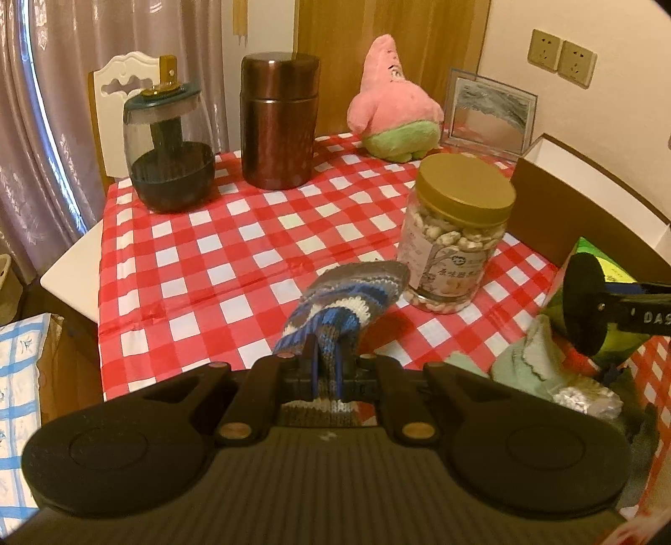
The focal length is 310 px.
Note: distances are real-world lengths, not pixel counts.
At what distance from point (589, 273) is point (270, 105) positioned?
401 mm

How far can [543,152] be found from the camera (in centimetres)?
49.3

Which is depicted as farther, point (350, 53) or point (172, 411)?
point (350, 53)

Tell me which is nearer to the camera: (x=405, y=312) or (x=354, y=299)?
(x=354, y=299)

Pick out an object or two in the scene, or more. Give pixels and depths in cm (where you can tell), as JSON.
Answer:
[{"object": "pale green cloth", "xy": [533, 361], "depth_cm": 24.0}, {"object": "pink plush star", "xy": [394, 105], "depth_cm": 46.3}, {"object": "red-white checked tablecloth", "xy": [235, 235], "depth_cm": 37.3}, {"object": "dark glass jar", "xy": [168, 147]}, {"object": "knitted sock", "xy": [344, 306], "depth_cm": 16.1}, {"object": "brown canister", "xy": [279, 122], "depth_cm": 38.4}]

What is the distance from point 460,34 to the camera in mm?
546

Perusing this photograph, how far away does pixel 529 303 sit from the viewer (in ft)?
1.066

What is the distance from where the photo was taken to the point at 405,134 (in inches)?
19.09

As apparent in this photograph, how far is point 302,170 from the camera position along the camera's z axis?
0.450 metres

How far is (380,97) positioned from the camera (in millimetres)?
466

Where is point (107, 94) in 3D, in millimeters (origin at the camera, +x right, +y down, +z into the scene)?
(-655, -507, 654)

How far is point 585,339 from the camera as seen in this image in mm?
176

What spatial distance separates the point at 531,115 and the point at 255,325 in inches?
27.50

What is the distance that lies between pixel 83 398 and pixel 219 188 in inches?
27.65

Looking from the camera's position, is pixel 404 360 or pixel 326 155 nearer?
pixel 404 360

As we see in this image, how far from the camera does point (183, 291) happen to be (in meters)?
0.305

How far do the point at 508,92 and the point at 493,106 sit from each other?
0.176 ft

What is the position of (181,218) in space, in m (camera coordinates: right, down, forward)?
(-0.196, -0.063, 0.387)
